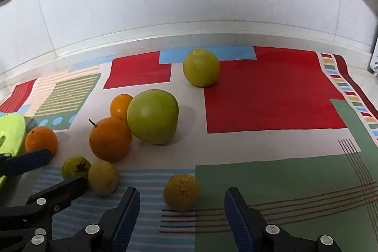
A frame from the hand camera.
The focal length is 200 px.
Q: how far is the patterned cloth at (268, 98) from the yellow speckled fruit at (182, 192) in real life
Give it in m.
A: ~0.164 m
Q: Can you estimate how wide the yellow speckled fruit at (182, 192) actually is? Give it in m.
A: ~0.024 m
